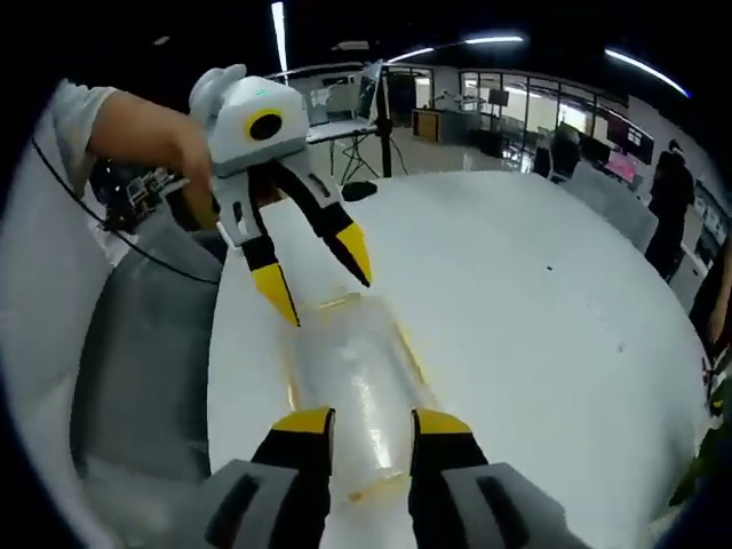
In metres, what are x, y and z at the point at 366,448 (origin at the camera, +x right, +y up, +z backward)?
(-0.001, -0.155, -0.202)

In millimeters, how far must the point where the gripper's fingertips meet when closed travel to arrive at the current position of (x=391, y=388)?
130

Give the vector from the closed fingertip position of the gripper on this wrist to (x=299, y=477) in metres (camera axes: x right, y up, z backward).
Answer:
(-0.031, 0.002, 0.076)

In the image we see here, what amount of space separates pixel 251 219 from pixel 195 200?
212.0 cm

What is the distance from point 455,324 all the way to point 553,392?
0.164 m

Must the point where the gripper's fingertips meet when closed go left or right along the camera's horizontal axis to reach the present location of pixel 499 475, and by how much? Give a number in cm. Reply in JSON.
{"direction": "right", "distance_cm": 2.7}

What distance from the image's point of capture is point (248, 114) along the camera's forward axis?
108 millimetres

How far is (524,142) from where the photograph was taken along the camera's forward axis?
11.057 ft

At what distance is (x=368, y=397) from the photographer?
0.791ft

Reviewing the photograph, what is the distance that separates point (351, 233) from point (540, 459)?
0.301 meters

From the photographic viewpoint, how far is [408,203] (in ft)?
1.806

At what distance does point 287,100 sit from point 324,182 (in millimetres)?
78

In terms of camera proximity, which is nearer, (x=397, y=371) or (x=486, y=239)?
(x=397, y=371)

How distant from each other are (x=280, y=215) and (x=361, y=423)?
0.516m

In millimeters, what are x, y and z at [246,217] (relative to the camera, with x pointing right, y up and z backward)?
(-88, 54, -154)

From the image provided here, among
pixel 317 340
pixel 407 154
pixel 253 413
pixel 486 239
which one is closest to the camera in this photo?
pixel 253 413

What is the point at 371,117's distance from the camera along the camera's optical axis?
0.610m

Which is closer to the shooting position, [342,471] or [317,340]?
[342,471]

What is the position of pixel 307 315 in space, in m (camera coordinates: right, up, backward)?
(-0.084, -0.032, -0.327)

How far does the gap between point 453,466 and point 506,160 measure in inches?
199.92

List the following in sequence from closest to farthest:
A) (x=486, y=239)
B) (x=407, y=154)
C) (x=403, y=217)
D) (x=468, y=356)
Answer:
(x=468, y=356)
(x=486, y=239)
(x=403, y=217)
(x=407, y=154)

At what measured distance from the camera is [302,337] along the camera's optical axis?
0.987ft

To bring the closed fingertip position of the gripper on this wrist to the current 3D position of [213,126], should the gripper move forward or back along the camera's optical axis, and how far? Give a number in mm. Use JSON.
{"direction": "back", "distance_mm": 21}

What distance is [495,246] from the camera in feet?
1.356

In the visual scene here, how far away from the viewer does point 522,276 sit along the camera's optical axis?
35.3 cm

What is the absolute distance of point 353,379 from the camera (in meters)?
0.257

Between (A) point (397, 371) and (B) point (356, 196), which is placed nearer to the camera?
(A) point (397, 371)
